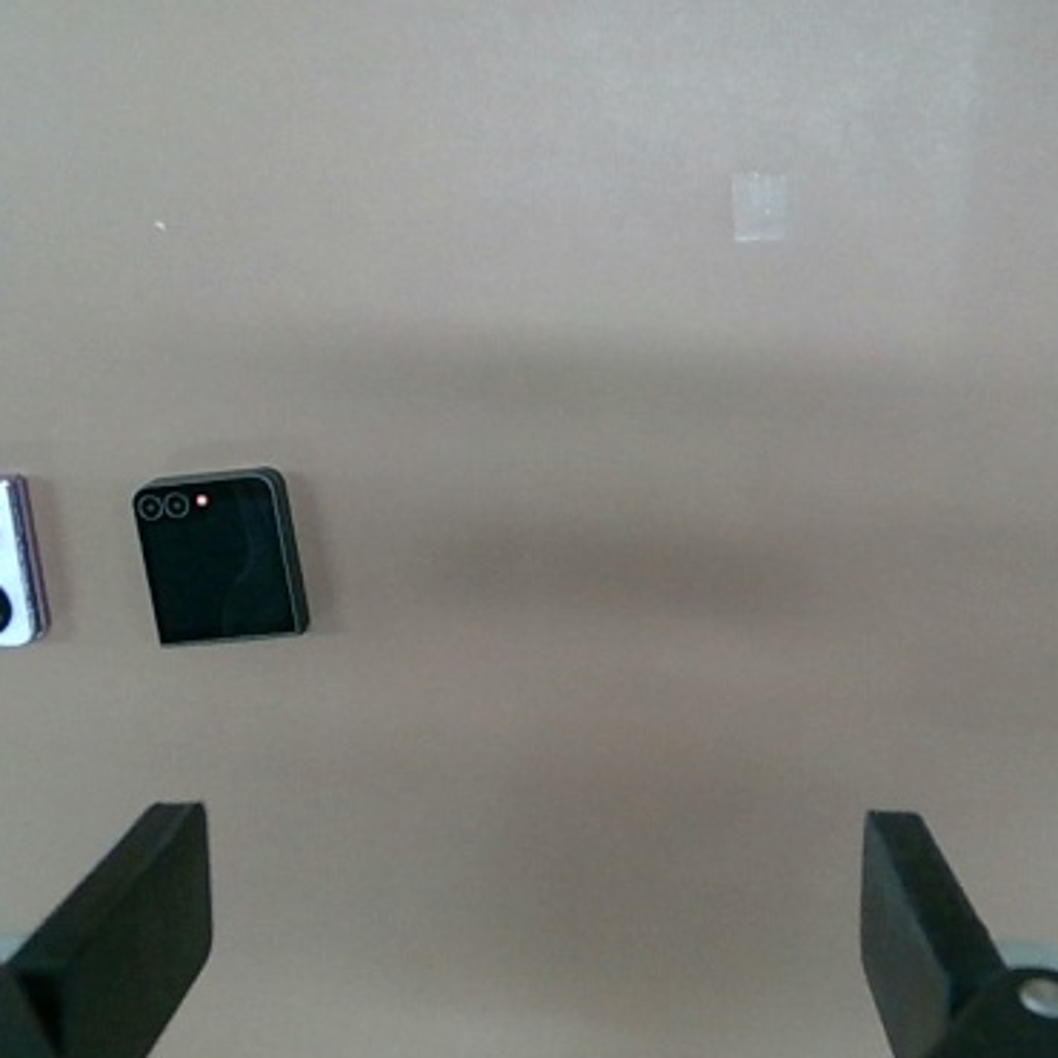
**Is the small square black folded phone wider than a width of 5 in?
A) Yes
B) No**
B) No

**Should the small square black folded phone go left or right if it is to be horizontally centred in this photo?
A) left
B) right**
B) right

